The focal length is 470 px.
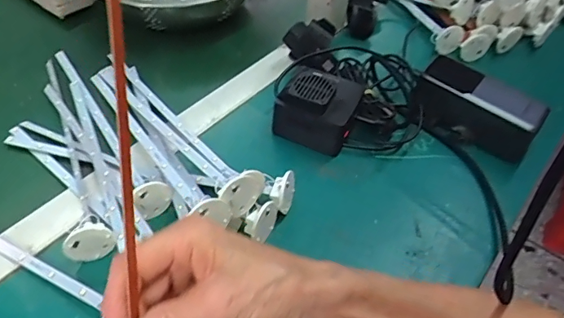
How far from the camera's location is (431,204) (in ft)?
1.461

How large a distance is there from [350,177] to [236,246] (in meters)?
0.225

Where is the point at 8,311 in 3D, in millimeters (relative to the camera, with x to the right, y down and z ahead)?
(-205, 114, 350)

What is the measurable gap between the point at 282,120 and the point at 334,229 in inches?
4.94

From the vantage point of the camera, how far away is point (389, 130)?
489mm

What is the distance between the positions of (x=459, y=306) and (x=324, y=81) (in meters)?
0.255

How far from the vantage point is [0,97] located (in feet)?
1.682

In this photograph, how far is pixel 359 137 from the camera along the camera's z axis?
1.609 ft

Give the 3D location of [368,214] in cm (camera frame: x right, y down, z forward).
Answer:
(8.1, 5.1, 43.5)

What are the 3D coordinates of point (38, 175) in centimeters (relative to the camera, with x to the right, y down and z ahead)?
(-23.4, 1.6, 44.7)

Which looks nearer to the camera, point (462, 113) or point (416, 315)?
point (416, 315)

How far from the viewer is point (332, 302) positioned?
0.891ft

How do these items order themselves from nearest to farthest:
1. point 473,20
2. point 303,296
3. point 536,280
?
1. point 303,296
2. point 473,20
3. point 536,280

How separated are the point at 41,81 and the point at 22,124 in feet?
0.213

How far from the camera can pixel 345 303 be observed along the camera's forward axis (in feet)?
0.915

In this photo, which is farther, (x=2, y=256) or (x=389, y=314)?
(x=2, y=256)

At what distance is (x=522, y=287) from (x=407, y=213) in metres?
1.009

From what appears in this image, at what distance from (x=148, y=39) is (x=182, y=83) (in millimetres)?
72

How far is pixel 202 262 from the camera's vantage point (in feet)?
0.847

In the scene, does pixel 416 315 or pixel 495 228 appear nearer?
pixel 416 315

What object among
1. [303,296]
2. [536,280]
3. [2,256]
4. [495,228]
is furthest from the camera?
[536,280]

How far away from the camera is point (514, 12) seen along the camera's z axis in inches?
23.85

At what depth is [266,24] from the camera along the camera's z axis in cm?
73.0
